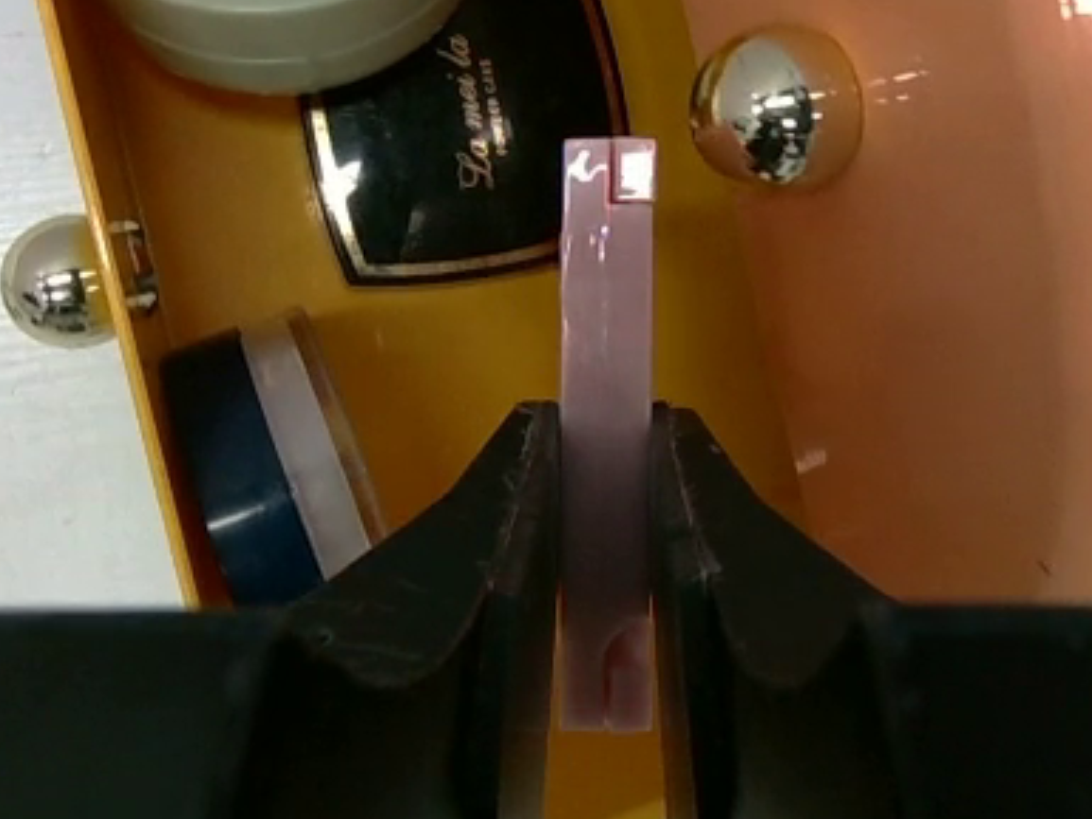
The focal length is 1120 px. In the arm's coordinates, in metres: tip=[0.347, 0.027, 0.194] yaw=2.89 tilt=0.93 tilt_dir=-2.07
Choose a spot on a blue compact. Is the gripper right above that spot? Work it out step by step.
Blue compact: at (259, 452)
Spot straight below the gripper: (603, 429)
Gap right in the image ≈ -0.044 m
Gap up in the image ≈ -0.006 m
Image right, in the arm's axes = (cos(yaw), sin(yaw)) = (cos(2.89), sin(2.89)) = (-0.969, 0.249)
Image up, in the arm's axes = (-sin(yaw), cos(yaw)) = (-0.249, -0.969)
Move = gap right × image right + gap up × image up = -0.044 × (-0.969, 0.249) + (-0.006) × (-0.249, -0.969) = (0.044, -0.005) m
New position = tip + move = (0.347, 0.027) + (0.044, -0.005) = (0.391, 0.022) m
Distance to move = √(0.044² + (-0.005)²) = 0.044 m
Lined up (within 0.02 m)? 0.044 ≥ 0.02, so no
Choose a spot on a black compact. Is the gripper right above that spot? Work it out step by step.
Black compact: at (466, 114)
Spot straight below the gripper: (603, 429)
Gap right in the image ≈ -0.005 m
Gap up in the image ≈ 0.056 m
Image right, in the arm's axes = (cos(yaw), sin(yaw)) = (cos(2.89), sin(2.89)) = (-0.969, 0.249)
Image up, in the arm's axes = (-sin(yaw), cos(yaw)) = (-0.249, -0.969)
Move = gap right × image right + gap up × image up = -0.005 × (-0.969, 0.249) + 0.056 × (-0.249, -0.969) = (-0.009, -0.056) m
New position = tip + move = (0.347, 0.027) + (-0.009, -0.056) = (0.338, -0.029) m
Distance to move = √((-0.009)² + (-0.056)²) = 0.057 m
Lined up (within 0.02 m)? 0.057 ≥ 0.02, so no
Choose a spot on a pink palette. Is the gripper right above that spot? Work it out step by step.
Pink palette: at (608, 281)
Spot straight below the gripper: (603, 429)
Gap right in the image ≈ -0.004 m
Gap up in the image ≈ 0.020 m
Image right, in the arm's axes = (cos(yaw), sin(yaw)) = (cos(2.89), sin(2.89)) = (-0.969, 0.249)
Image up, in the arm's axes = (-sin(yaw), cos(yaw)) = (-0.249, -0.969)
Move = gap right × image right + gap up × image up = -0.004 × (-0.969, 0.249) + 0.020 × (-0.249, -0.969) = (-0.001, -0.020) m
New position = tip + move = (0.347, 0.027) + (-0.001, -0.020) = (0.346, 0.007) m
Distance to move = √((-0.001)² + (-0.020)²) = 0.02002 m
Lined up (within 0.02 m)? 0.02002 ≥ 0.02, so no
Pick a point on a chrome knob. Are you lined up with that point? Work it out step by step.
Chrome knob: at (781, 106)
Spot straight below the gripper: (603, 429)
Gap right in the image ≈ 0.018 m
Gap up in the image ≈ 0.042 m
Image right, in the arm's axes = (cos(yaw), sin(yaw)) = (cos(2.89), sin(2.89)) = (-0.969, 0.249)
Image up, in the arm's axes = (-sin(yaw), cos(yaw)) = (-0.249, -0.969)
Move = gap right × image right + gap up × image up = 0.018 × (-0.969, 0.249) + 0.042 × (-0.249, -0.969) = (-0.028, -0.036) m
New position = tip + move = (0.347, 0.027) + (-0.028, -0.036) = (0.319, -0.009) m
Distance to move = √((-0.028)² + (-0.036)²) = 0.046 m
Lined up (within 0.02 m)? 0.046 ≥ 0.02, so no
